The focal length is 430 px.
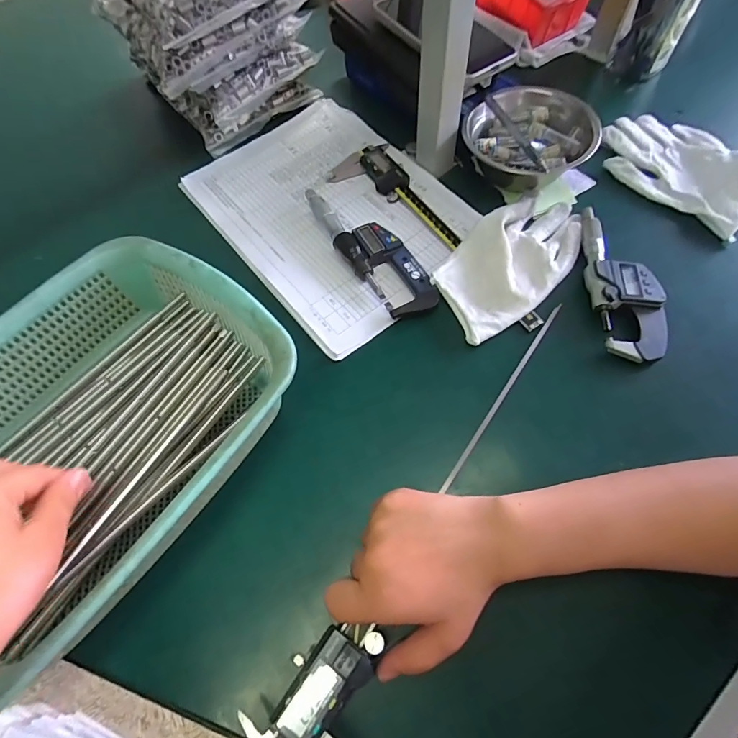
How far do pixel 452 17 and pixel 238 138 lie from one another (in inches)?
10.86

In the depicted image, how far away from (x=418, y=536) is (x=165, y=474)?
18.4 cm

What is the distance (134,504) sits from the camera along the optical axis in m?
0.291

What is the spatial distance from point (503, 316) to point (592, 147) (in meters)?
0.188

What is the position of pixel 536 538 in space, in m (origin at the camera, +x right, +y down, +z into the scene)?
(0.097, 0.098, 0.246)

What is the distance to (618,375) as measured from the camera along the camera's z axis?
1.165 ft

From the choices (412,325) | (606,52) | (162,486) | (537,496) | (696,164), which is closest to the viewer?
(537,496)

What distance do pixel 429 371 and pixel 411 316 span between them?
56 millimetres

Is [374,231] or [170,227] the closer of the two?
[374,231]

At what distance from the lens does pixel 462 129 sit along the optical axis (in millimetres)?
427

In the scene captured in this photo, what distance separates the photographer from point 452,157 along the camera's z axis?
0.453 metres

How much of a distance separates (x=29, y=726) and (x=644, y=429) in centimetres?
45.3

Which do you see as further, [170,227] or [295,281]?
[170,227]

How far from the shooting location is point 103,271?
14.13 inches

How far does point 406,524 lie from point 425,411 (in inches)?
4.65

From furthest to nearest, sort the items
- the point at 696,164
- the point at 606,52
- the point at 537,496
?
the point at 606,52 → the point at 696,164 → the point at 537,496

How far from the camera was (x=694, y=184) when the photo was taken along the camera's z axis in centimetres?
41.7

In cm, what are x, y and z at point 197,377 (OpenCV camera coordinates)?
(-14.0, 0.7, 34.8)

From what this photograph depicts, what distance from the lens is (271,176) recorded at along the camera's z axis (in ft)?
1.563

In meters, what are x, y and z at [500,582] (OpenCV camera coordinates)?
(0.078, 0.126, 0.254)

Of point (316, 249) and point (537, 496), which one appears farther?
point (316, 249)

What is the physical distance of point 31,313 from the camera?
1.105 ft

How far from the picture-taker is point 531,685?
0.992ft
